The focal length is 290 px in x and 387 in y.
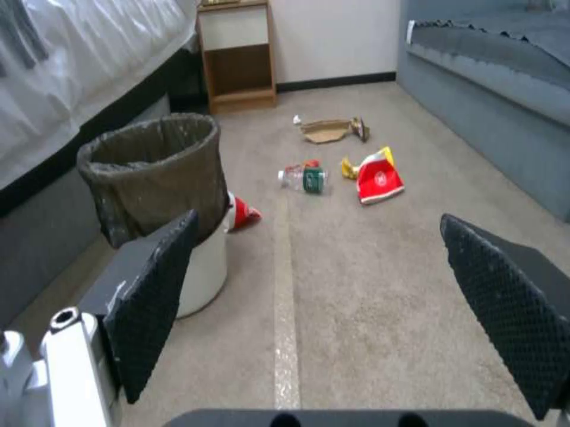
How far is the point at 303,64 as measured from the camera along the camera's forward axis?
1.869 meters

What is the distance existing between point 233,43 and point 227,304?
1257 mm

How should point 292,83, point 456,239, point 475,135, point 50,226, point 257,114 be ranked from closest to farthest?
point 456,239 → point 50,226 → point 475,135 → point 257,114 → point 292,83

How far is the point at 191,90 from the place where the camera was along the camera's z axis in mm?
1769

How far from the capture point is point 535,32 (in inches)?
30.60

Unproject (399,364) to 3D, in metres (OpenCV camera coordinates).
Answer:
(0.179, 0.177, 0.449)

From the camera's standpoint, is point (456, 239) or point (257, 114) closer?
point (456, 239)

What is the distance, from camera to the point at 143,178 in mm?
441

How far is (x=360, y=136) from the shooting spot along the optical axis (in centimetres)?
120.6

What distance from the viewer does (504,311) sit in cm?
8.7

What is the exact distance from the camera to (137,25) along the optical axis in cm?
93.9

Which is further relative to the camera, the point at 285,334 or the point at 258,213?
the point at 258,213

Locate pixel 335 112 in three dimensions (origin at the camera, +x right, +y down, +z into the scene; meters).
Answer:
(0.261, -0.393, 1.498)

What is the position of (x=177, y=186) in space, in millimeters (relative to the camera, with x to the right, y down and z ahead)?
(-176, -34, 472)

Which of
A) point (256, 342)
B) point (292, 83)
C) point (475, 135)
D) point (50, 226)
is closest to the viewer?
point (256, 342)

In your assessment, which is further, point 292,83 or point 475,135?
point 292,83

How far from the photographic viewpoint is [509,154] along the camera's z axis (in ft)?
2.831

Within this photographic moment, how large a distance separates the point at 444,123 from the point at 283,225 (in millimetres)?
899

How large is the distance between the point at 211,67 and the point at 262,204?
40.62 inches

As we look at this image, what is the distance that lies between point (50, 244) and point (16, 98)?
272mm

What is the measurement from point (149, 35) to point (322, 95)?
1058 mm

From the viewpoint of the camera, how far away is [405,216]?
2.501 feet

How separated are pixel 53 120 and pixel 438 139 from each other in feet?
3.970
